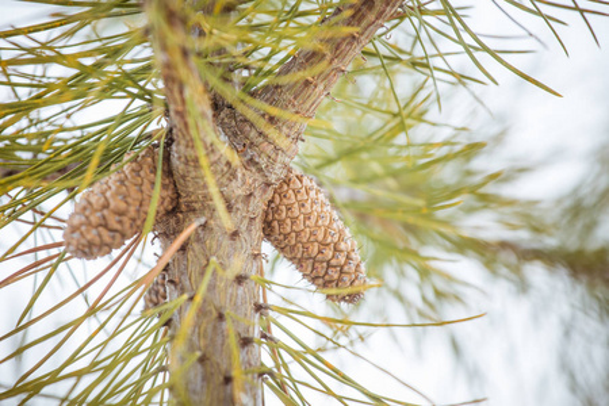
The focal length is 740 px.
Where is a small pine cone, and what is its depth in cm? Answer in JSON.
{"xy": [313, 237], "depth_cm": 37.0}
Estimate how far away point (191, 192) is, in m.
0.334
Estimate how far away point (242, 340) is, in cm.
33.6
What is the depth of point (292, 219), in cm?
36.5
